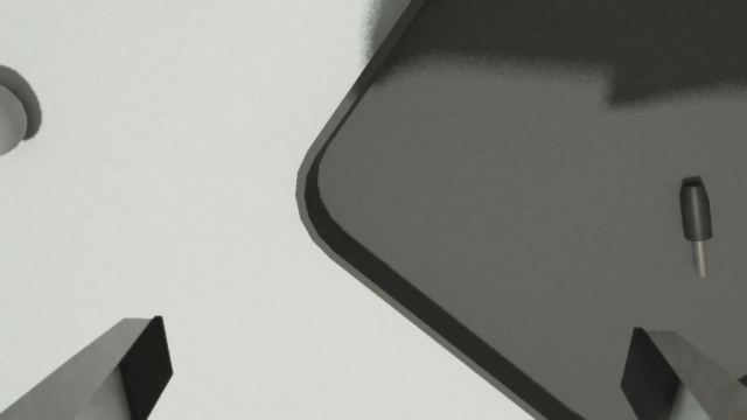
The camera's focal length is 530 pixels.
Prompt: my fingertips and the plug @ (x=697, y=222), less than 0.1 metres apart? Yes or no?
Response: no

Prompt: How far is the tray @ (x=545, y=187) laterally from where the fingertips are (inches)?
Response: I'd say 2.5 inches right.

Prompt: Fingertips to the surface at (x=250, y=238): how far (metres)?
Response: 0.190 metres in a straight line.

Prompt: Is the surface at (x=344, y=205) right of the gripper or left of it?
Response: Pretty sure it's left.

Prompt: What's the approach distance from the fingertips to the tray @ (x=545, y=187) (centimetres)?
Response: 13.1 centimetres in the pointing direction.

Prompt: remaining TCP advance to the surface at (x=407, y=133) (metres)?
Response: I'd say 0.144 metres.

